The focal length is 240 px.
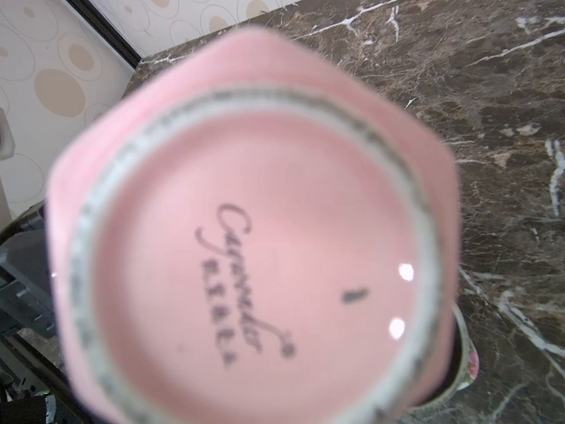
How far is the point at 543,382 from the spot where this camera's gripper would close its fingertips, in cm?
22.5

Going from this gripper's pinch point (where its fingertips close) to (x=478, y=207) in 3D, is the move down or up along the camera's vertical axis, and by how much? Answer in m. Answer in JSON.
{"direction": "up", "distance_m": 0.054}

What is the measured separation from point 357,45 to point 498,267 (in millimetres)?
325

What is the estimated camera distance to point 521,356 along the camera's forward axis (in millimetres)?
194

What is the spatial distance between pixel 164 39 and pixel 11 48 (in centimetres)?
33.2

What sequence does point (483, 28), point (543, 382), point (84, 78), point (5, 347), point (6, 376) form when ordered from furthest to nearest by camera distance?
point (84, 78) > point (5, 347) > point (6, 376) > point (483, 28) > point (543, 382)

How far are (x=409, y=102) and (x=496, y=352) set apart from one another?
25.0cm

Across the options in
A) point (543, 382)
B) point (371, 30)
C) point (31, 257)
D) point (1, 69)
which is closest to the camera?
point (31, 257)

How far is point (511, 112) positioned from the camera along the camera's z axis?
0.257 metres

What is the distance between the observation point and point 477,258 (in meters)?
0.224

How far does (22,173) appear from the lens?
496 millimetres

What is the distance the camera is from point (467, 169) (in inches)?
9.96

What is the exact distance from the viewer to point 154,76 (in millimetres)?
605

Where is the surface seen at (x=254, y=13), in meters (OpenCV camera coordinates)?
(-0.067, -0.426, 0.535)

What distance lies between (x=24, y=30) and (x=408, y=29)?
2.588ft

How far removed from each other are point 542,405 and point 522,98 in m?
0.254

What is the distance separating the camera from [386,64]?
0.334 metres

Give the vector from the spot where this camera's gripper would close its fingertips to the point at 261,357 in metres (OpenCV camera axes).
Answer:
(0.004, -0.024, -0.048)

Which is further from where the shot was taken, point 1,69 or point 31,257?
point 1,69

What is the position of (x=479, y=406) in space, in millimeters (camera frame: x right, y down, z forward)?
(148, 138, 193)

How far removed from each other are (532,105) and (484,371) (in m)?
0.240

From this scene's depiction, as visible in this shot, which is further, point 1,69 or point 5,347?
point 1,69

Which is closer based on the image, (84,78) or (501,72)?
(501,72)

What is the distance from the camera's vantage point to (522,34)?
28.1 cm

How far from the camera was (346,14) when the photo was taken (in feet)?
1.311

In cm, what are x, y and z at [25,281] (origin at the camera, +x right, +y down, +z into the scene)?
(-14.0, 3.6, 11.8)

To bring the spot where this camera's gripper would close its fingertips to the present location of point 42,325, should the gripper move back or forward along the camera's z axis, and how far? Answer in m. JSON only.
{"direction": "forward", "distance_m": 0.044}
